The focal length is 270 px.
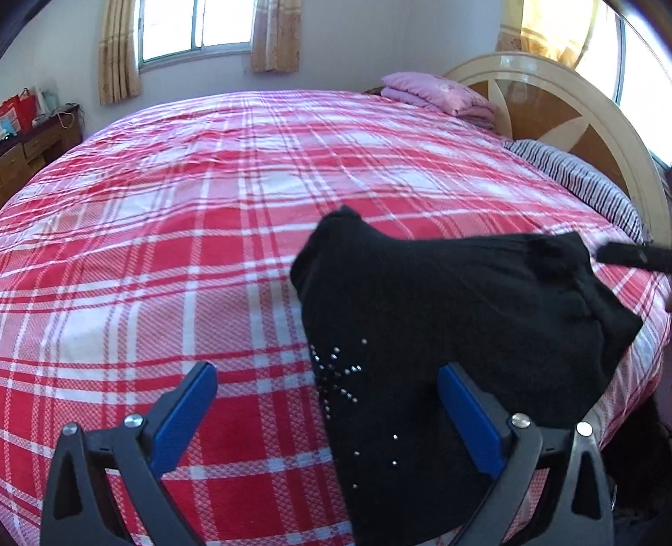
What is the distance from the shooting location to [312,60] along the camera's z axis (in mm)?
1631

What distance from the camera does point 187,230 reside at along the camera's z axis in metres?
0.188

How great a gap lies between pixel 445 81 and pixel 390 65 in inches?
45.53

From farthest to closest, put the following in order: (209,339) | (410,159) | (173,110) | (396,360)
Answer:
(173,110) → (410,159) → (209,339) → (396,360)

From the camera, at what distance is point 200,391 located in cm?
8.8

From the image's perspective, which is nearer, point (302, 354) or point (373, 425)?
point (373, 425)

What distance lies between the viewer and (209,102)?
0.769 metres

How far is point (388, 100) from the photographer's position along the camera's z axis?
1.089 metres

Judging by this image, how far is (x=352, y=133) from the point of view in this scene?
0.447 metres

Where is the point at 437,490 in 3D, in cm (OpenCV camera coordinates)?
(4.0, 8.2, 7.1)

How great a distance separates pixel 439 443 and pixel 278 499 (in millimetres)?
72

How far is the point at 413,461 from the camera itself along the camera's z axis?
81mm

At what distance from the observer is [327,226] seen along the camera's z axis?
149 mm

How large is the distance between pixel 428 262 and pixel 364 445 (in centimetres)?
9.5

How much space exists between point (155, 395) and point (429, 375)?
0.131m

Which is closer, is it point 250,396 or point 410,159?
point 250,396

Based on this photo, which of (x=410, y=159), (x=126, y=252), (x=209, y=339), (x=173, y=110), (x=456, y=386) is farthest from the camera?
(x=173, y=110)

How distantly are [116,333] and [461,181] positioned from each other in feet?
1.404

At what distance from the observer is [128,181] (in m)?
0.255

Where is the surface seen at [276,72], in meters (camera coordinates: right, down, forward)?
(-0.449, -1.598, 1.630)

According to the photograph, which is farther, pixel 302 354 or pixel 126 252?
pixel 126 252

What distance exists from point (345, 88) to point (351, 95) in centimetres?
102.1

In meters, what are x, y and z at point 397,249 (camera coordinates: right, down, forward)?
(0.033, -0.013, 0.141)
